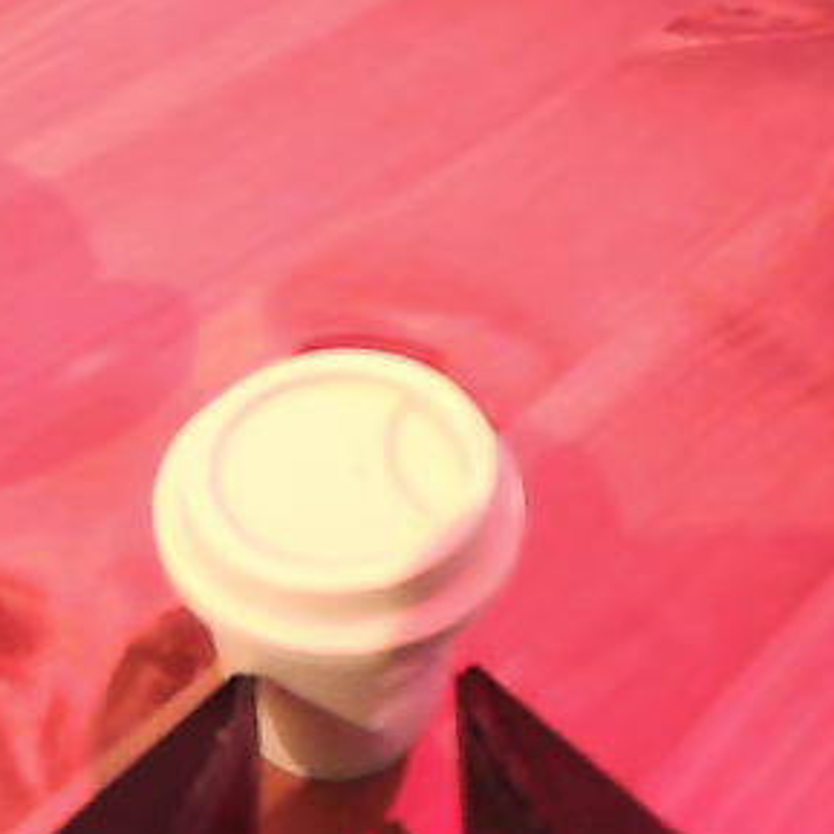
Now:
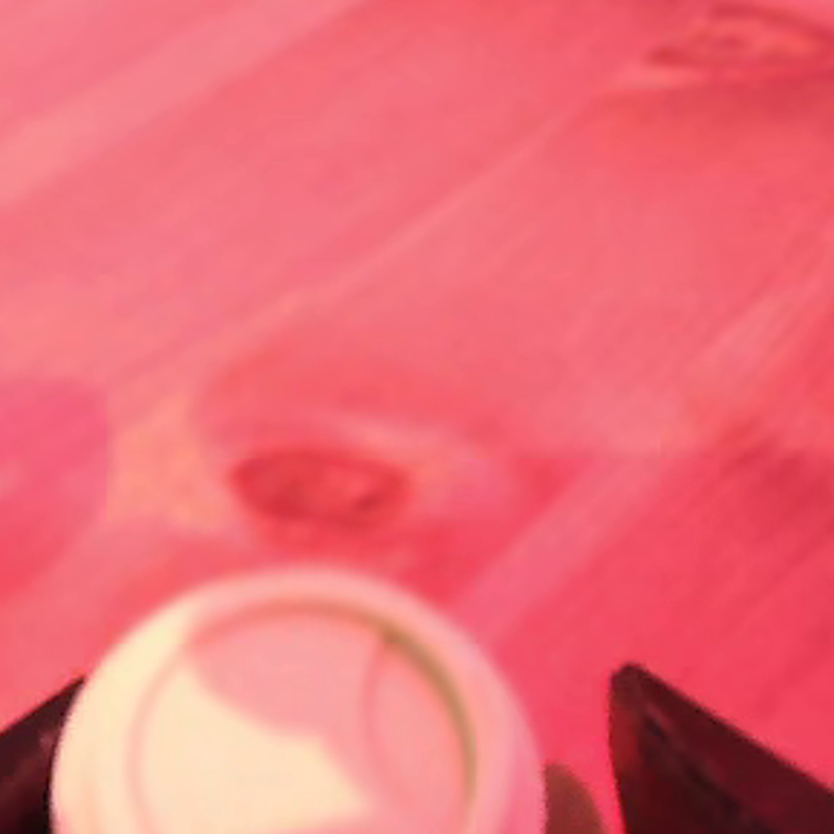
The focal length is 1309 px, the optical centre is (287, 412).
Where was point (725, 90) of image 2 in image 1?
[736, 52]
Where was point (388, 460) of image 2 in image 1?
[427, 341]
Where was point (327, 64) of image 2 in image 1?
[383, 35]
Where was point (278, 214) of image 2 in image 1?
[338, 155]
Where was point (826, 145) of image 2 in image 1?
[824, 95]
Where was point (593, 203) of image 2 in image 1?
[612, 144]
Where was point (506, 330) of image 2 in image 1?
[532, 244]
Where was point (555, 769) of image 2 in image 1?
[559, 570]
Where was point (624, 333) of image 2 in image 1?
[635, 246]
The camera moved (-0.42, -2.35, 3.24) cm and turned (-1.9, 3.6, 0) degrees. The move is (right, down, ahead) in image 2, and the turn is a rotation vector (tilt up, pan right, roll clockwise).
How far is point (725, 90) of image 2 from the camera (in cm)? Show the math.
Same point in image 1: (736, 52)
Lens distortion: small
With the camera's turn undone = (736, 52) rotated by (1.9, -3.6, 0) degrees = (650, 12)
Shift in y = 12 − 90 = -78 px
Pixels from centre = 12 − 412 = -400 px
Depth = (focal length × move down − pixels from centre × move ahead) ÷ shift = (1309 × (-2.35) − (-400) × 3.24) ÷ (-78) = (-3076.15 − (-1296)) ÷ (-78) = -1780.15 ÷ (-78) = 22.8 cm
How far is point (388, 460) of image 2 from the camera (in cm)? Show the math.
Same point in image 1: (427, 341)
Lens distortion: small
With the camera's turn undone = (427, 341) rotated by (1.9, -3.6, 0) degrees = (344, 298)
Shift in y = 298 − 460 = -162 px
Pixels from centre = 298 − 412 = -114 px
Depth = (focal length × move down − pixels from centre × move ahead) ÷ shift = (1309 × (-2.35) − (-114) × 3.24) ÷ (-162) = (-3076.15 − (-369.36)) ÷ (-162) = -2706.79 ÷ (-162) = 16.7 cm
